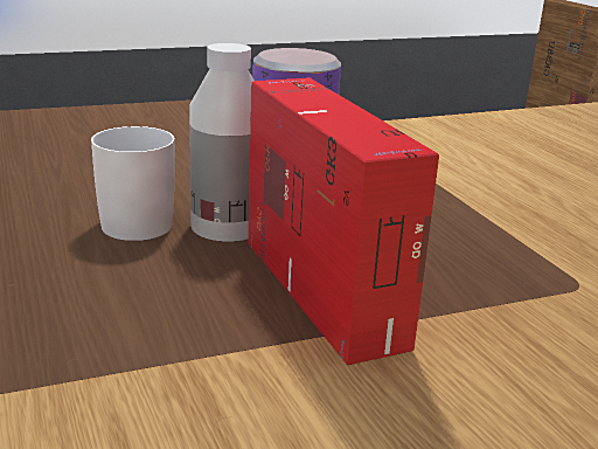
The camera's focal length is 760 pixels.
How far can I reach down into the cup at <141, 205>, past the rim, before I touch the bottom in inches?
2.5
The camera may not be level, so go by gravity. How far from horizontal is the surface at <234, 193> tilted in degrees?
90
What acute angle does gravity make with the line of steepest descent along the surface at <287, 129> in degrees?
0
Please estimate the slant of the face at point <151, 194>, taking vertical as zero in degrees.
2
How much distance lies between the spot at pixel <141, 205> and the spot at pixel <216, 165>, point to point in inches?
2.4
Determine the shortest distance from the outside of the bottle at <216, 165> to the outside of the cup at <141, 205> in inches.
0.4
